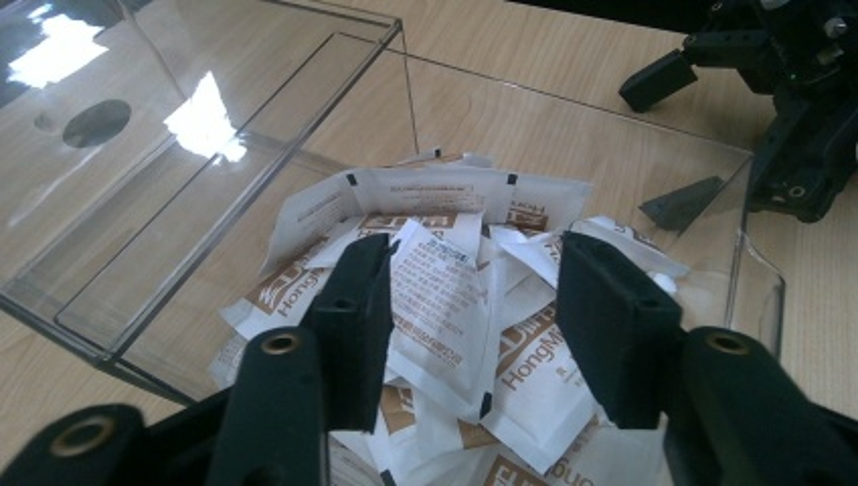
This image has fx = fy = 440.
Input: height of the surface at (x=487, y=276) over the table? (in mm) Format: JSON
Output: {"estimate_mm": 63}
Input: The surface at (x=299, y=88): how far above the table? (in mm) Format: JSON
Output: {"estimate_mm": 104}
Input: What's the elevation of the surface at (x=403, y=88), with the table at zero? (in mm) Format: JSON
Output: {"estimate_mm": 86}
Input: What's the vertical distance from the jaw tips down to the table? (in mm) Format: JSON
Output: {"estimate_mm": 110}
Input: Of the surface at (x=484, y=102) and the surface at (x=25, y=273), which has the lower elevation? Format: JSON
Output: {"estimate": "surface at (x=25, y=273)"}
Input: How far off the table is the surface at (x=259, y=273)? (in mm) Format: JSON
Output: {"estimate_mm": 53}
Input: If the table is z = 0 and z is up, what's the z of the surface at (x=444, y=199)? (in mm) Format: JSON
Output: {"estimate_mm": 58}
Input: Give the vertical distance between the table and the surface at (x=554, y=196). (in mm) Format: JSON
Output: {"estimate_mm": 62}
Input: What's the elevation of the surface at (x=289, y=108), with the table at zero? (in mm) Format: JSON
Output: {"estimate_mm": 102}
